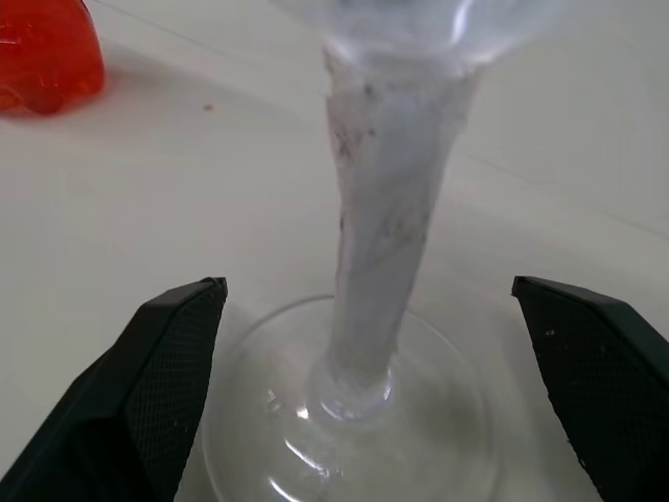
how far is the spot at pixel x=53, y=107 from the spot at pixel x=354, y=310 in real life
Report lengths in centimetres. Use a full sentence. The actual distance between the spot at pixel x=354, y=310 and the spot at pixel x=53, y=107 is close to 19.3 cm.
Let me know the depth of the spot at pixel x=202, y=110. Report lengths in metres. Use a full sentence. From the lens, the spot at pixel x=202, y=110 is about 0.197 m away.
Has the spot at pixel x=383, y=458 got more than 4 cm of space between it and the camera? yes
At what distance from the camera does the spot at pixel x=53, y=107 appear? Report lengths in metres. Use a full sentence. The distance from the camera to the spot at pixel x=53, y=107 is 0.185 m.
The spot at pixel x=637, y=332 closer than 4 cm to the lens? no
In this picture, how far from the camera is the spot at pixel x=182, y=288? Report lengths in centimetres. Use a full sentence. From where the picture was taken, the spot at pixel x=182, y=288 is about 8.8 cm away.
